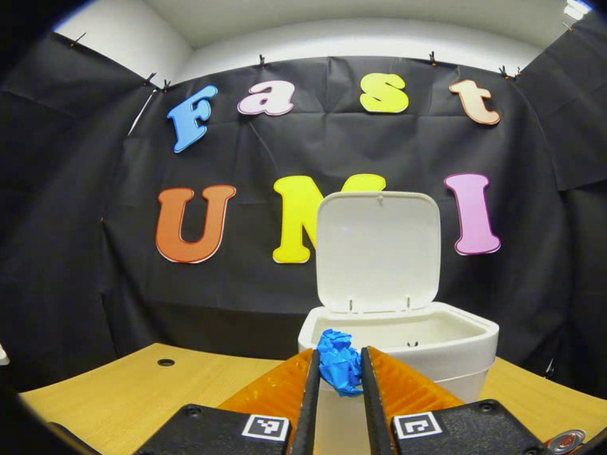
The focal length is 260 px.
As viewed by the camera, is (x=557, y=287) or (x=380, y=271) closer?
(x=380, y=271)

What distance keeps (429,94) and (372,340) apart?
96.0 centimetres

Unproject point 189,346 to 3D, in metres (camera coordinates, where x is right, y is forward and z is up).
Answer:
(-0.394, 0.696, -0.429)

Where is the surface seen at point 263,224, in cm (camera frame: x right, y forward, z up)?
(-11.9, 75.0, 1.2)

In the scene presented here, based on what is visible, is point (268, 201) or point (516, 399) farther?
point (268, 201)

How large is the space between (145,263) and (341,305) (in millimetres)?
702

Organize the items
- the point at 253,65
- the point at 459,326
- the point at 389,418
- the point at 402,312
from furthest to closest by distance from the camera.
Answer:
the point at 253,65 > the point at 402,312 > the point at 459,326 > the point at 389,418

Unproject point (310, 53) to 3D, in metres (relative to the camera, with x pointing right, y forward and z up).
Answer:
(-0.007, 0.893, 0.882)

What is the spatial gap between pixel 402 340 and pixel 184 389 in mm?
488

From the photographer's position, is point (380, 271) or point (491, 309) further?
point (491, 309)

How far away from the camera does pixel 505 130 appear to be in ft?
2.143

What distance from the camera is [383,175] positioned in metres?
0.740

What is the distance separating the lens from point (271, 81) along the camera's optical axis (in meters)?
0.839

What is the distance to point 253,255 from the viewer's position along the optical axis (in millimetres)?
729

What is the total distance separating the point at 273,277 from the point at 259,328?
0.172 meters

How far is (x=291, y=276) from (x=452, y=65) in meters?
1.198

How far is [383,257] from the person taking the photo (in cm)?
33.9

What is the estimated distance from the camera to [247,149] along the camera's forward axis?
2.656 feet

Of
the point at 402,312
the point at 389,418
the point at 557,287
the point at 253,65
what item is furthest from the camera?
the point at 253,65

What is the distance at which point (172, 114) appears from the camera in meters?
0.858

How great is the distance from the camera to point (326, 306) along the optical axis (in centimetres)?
35.1

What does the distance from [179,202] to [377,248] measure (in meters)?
0.697

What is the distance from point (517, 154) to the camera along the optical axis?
62.3cm
